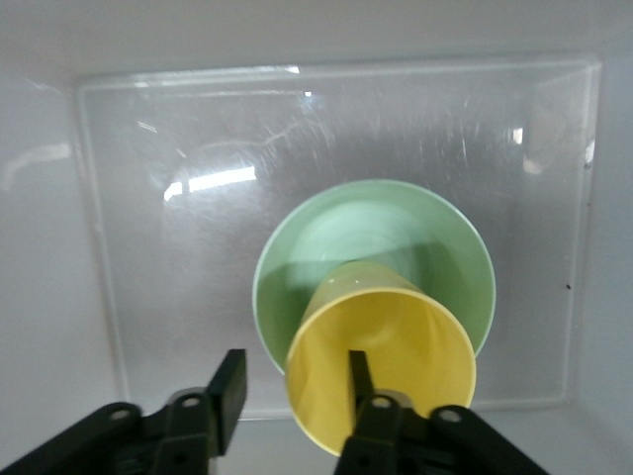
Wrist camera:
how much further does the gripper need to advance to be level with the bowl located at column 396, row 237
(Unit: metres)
0.072 meters
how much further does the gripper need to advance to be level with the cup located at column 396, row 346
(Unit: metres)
0.055 meters
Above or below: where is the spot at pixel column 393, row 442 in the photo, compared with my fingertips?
Below
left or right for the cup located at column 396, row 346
Right
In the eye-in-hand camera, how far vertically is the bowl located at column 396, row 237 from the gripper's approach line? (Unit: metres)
Up 0.058 meters
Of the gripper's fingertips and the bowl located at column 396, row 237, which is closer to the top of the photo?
The bowl located at column 396, row 237
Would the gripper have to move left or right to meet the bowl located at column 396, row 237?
Right
